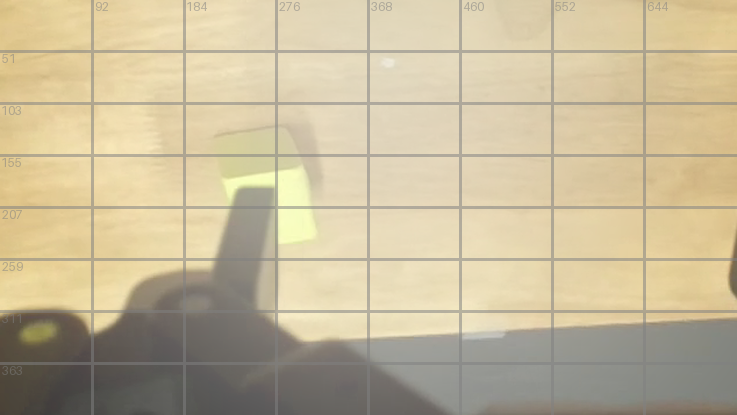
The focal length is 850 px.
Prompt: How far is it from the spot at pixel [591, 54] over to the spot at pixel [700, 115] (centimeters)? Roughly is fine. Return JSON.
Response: {"answer_cm": 6}

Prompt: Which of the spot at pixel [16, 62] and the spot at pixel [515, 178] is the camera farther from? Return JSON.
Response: {"answer": "spot at pixel [515, 178]"}

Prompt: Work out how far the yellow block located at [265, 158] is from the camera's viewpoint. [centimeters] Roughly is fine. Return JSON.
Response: {"answer_cm": 30}

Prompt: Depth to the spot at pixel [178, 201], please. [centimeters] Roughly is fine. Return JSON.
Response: {"answer_cm": 34}

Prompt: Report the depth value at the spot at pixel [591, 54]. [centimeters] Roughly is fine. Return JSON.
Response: {"answer_cm": 31}

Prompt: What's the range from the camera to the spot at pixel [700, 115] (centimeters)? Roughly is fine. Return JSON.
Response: {"answer_cm": 33}

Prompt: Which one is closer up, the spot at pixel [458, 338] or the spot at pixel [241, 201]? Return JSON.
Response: {"answer": "spot at pixel [241, 201]"}

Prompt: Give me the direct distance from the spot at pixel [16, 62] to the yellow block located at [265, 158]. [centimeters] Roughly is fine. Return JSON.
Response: {"answer_cm": 9}

